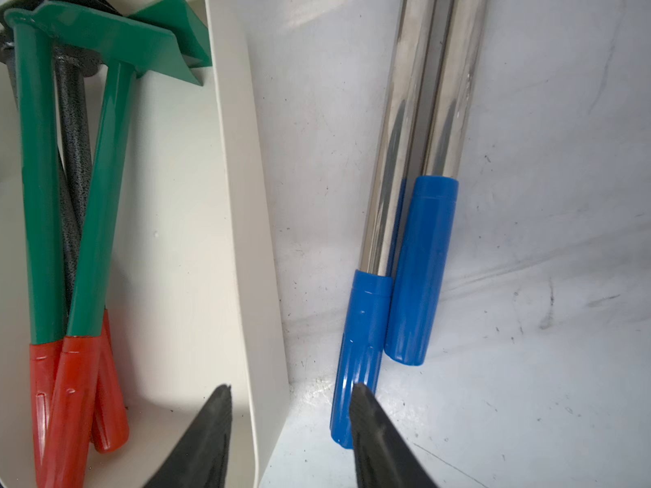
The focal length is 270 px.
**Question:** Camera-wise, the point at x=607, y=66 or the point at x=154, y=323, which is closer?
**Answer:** That's the point at x=607, y=66.

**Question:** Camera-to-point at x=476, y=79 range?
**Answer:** That's 19.4 cm.

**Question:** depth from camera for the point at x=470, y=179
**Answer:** It's about 19.6 cm away.

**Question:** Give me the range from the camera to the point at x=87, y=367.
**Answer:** Roughly 19.2 cm from the viewpoint.

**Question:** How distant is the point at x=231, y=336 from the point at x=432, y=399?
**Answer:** That's roughly 15.6 cm.

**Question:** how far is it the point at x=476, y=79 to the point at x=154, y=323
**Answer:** They're about 31.3 cm apart.

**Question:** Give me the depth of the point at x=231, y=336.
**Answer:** Somewhere near 22.3 cm.

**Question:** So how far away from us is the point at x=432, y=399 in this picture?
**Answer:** 19.8 cm, roughly.

